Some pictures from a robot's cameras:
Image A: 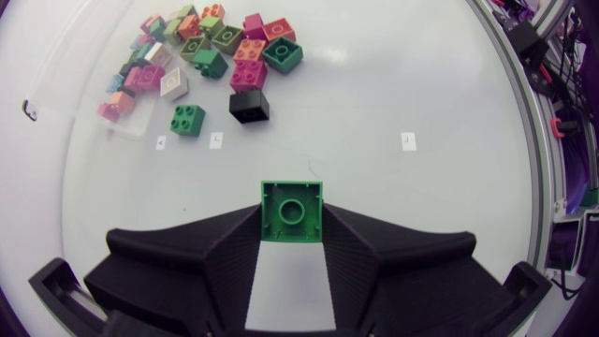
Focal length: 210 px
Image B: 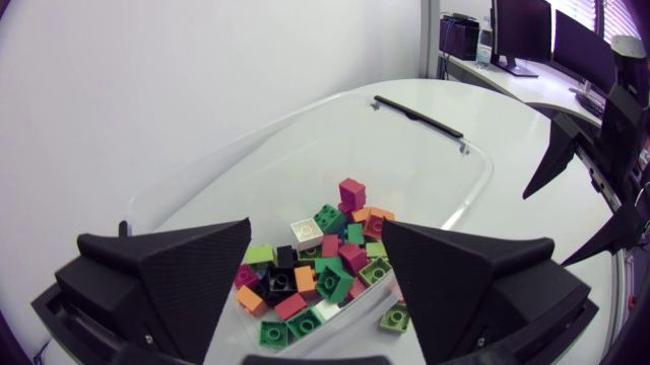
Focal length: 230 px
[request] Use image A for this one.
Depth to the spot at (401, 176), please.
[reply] 0.180 meters
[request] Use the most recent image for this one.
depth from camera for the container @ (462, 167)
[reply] 0.160 meters
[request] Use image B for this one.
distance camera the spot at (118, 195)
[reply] 0.289 meters
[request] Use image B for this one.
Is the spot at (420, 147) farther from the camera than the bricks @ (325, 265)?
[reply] No
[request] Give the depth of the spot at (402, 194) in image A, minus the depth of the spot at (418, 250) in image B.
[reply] 0.104 meters
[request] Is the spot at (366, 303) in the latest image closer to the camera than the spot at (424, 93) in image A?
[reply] Yes
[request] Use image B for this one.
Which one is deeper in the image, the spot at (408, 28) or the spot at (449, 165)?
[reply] The spot at (408, 28)
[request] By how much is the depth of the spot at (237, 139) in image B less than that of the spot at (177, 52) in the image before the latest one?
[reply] 0.051 meters
